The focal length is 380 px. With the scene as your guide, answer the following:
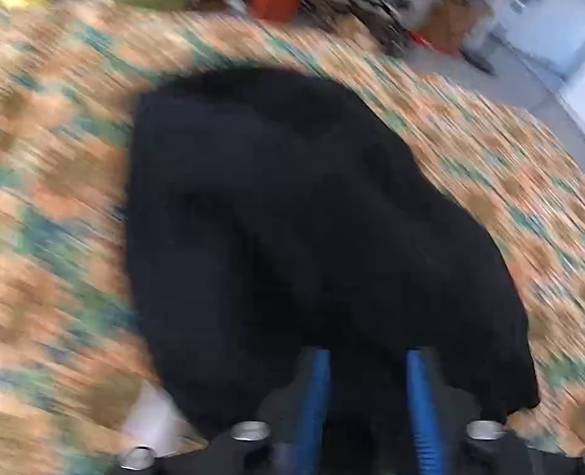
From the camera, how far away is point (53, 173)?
24.6 cm

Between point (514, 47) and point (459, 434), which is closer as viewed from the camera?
point (459, 434)

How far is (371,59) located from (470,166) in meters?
0.21

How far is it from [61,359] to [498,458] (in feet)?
0.71

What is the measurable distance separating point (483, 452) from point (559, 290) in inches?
14.40

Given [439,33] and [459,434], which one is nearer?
[459,434]

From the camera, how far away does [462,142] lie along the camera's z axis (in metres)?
0.44

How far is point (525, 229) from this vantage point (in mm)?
373

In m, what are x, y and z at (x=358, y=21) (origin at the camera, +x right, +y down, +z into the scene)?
(0.348, -1.343, 2.062)

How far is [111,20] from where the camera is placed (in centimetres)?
36.7

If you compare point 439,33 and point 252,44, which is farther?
point 439,33

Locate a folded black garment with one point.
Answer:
[298,233]

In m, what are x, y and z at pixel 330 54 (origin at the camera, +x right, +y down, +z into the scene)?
(0.040, -0.240, 0.458)

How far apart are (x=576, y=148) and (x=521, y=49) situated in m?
1.49

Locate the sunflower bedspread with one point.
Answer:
[0,270]

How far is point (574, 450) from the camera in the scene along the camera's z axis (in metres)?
0.22

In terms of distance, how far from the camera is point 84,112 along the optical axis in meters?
0.29

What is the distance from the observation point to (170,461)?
0.236ft

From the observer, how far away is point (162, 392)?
0.618ft
